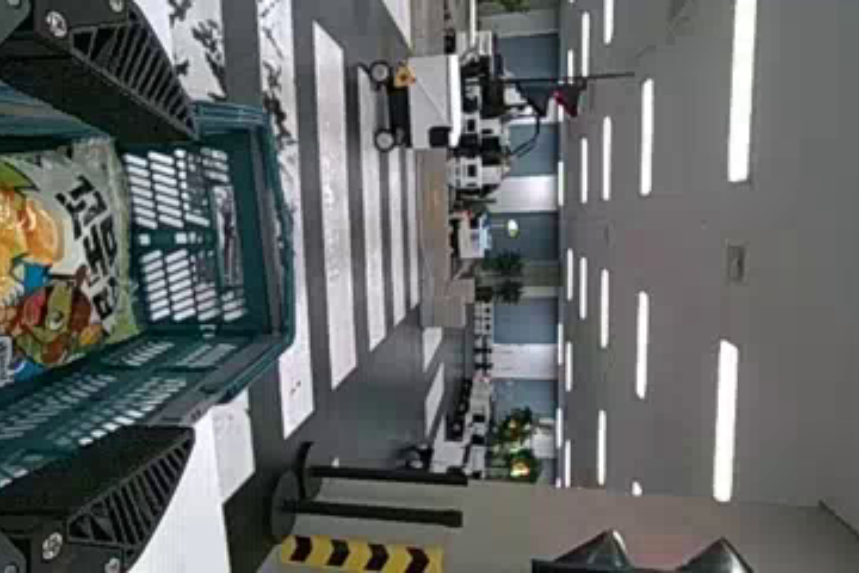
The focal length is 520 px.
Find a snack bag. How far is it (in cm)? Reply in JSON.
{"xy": [44, 306], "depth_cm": 33.1}
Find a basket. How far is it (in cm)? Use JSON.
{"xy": [213, 251], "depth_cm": 47.1}
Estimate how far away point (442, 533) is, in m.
2.579
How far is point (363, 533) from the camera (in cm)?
256.4
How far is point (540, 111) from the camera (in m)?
6.144
